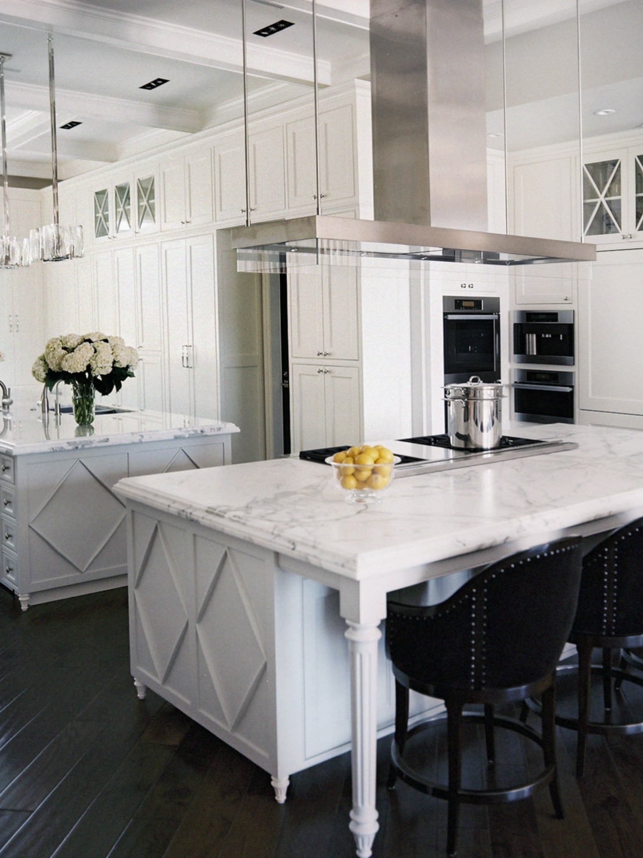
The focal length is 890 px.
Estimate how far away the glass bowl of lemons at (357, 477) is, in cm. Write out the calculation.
Edges: (326, 461), (397, 461)
Real size ≈ 21.2 cm
Size in pixels = 397 − 326 = 71 px
Depth = focal length × real size / size in pixels = 890 × 21.2 / 71 = 265.7 cm
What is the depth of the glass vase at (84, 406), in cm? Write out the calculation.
Edges: (83, 383), (84, 425)
Real size ≈ 22.7 cm
Size in pixels = √((84 − 83)² + (425 − 383)²) = 42 px
Depth = focal length × real size / size in pixels = 890 × 22.7 / 42 = 481.0 cm
